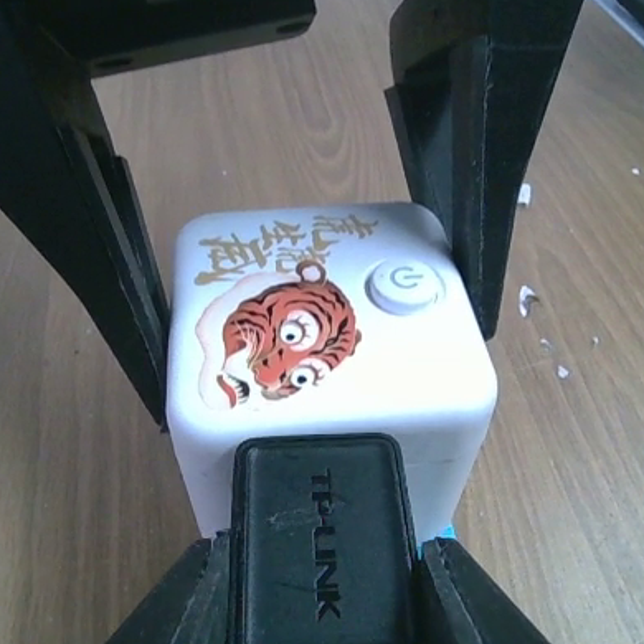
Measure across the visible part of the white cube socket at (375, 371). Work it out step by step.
True span ~ 5.5 cm
Edges: (169, 366), (494, 374)
Apparent span = sqrt((494 - 169)**2 + (374 - 366)**2) = 325 px
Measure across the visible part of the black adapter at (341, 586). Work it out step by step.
True span ~ 2.4 cm
Edges: (232, 586), (413, 586)
Apparent span = 413 - 232 = 181 px
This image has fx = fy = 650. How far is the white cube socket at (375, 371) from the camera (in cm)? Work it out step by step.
Distance from the camera = focal length * true span / apparent span = 650 * 5.5 / 325 = 11.0 cm
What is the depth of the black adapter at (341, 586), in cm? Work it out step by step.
Distance from the camera = focal length * true span / apparent span = 650 * 2.4 / 181 = 8.6 cm
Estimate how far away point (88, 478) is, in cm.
19.9
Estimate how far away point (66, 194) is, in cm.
9.9
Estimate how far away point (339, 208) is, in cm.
13.6
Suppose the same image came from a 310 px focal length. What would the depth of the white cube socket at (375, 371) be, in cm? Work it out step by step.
Distance from the camera = focal length * true span / apparent span = 310 * 5.5 / 325 = 5.2 cm
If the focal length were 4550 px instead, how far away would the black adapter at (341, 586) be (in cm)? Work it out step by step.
Distance from the camera = focal length * true span / apparent span = 4550 * 2.4 / 181 = 60.3 cm
